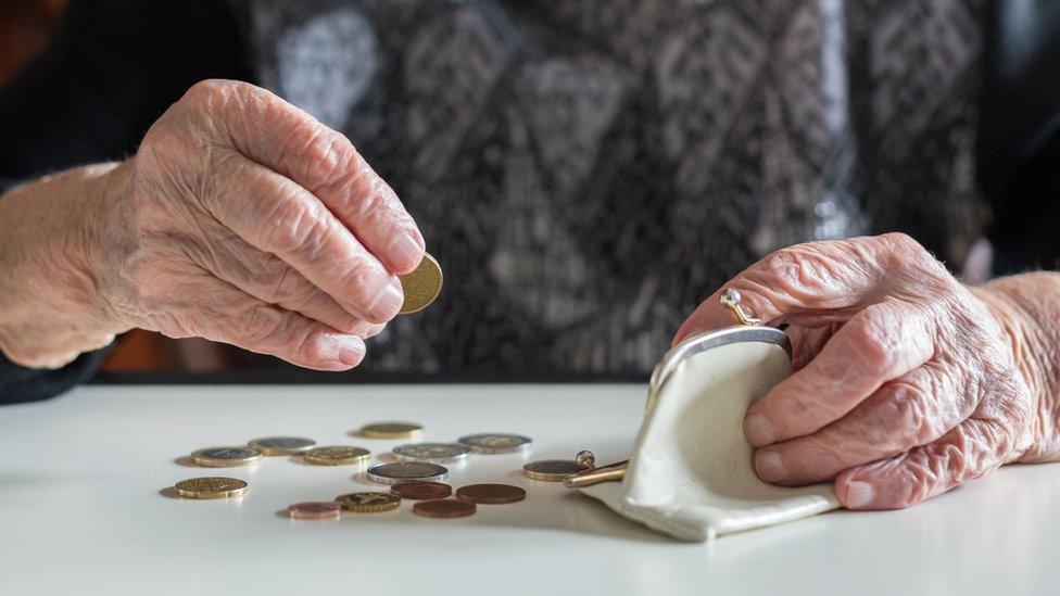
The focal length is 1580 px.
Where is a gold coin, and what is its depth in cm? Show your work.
Location: (211, 487)
Edge pixels: (174, 487), (245, 486)
Span in pixels = √((245 - 174)² + (487 - 486)²) = 71 px
Physical span ≈ 2.2 cm
Distance = focal length · physical span / span in pixels = 1580 · 2.2 / 71 = 49.0 cm
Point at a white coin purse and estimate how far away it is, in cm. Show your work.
Location: (705, 441)
Edge pixels: (670, 534), (753, 319)
Span in pixels = √((753 - 670)² + (534 - 319)²) = 230 px
Physical span ≈ 6.7 cm
Distance = focal length · physical span / span in pixels = 1580 · 6.7 / 230 = 46.0 cm
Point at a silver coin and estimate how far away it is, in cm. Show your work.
Location: (406, 472)
Edge pixels: (367, 473), (448, 470)
Span in pixels = √((448 - 367)² + (473 - 470)²) = 81 px
Physical span ≈ 2.6 cm
Distance = focal length · physical span / span in pixels = 1580 · 2.6 / 81 = 50.7 cm
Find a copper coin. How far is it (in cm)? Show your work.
Location: (490, 494)
Edge pixels: (456, 493), (526, 494)
Span in pixels = √((526 - 456)² + (494 - 493)²) = 70 px
Physical span ≈ 2.1 cm
Distance = focal length · physical span / span in pixels = 1580 · 2.1 / 70 = 47.4 cm
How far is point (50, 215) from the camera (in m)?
0.576
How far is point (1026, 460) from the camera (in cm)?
54.2
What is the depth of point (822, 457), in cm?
47.5
